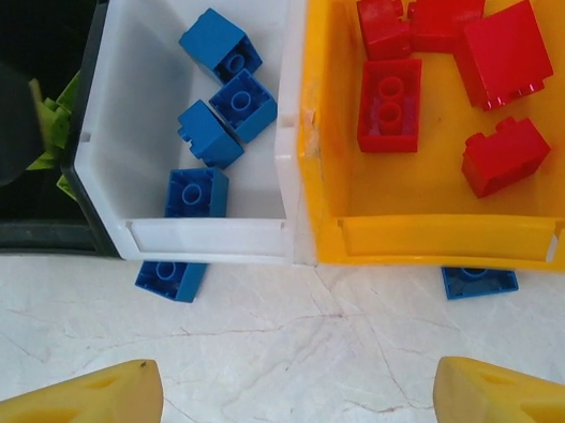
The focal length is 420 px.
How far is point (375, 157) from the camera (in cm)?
24.8
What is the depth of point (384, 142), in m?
0.230
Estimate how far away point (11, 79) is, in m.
0.195
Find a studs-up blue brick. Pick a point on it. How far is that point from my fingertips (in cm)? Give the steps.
Where the fingertips would meet: pixel (296, 380), depth ≈ 9.3 cm
Studs-up blue brick: pixel (214, 41), depth ≈ 26.8 cm
Forward = object depth − fingertip depth = 26.8 − 9.3 = 17.5 cm
Right of the fingertips ≈ -4.9 cm
Down from the fingertips ≈ -15.1 cm
Total distance = √(forward² + right² + down²) = √(17.5² + (-4.9)² + (-15.1)²) = 23.6 cm
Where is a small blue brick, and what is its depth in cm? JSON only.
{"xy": [464, 284], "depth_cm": 20.1}
